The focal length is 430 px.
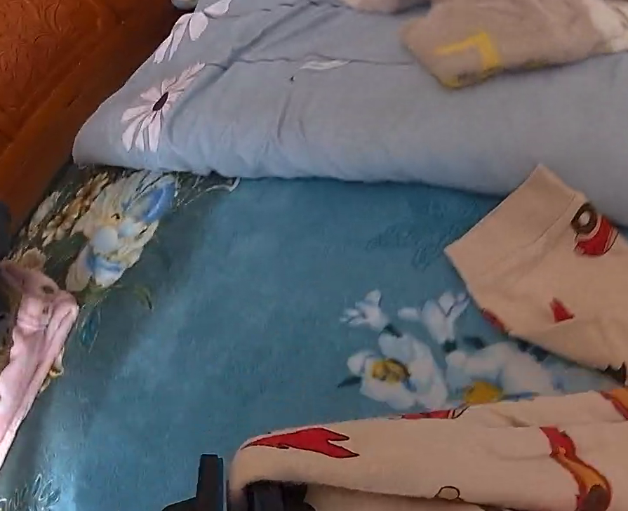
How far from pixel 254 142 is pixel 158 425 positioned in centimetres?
26.6

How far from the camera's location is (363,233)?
1.110 ft

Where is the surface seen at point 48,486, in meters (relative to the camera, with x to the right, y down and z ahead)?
(-0.249, 0.212, 0.306)

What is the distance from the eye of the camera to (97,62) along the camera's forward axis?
0.80 metres

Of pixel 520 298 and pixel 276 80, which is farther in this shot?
pixel 276 80

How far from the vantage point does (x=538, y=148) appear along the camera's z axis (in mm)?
269

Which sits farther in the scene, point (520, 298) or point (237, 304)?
point (237, 304)

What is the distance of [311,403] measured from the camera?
0.27 m

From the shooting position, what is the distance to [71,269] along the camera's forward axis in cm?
51.1

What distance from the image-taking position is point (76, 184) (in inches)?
25.82

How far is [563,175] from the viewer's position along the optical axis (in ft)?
0.85

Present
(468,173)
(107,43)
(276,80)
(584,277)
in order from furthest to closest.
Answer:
(107,43)
(276,80)
(468,173)
(584,277)

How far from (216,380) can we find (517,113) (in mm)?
311

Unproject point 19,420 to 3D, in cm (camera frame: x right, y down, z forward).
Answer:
(-32.8, 17.3, 37.5)

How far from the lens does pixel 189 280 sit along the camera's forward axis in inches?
15.41

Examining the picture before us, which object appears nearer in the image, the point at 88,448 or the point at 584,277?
the point at 584,277

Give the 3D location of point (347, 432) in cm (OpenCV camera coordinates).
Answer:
(1.1, 4.9, 11.4)

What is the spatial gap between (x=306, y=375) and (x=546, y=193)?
8.14 inches

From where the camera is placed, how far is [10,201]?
0.69 m

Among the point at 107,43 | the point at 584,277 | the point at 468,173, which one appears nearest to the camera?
the point at 584,277

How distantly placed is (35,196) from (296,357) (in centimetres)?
72.1

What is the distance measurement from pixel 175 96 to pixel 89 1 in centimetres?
56.6

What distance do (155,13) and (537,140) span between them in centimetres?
95.7
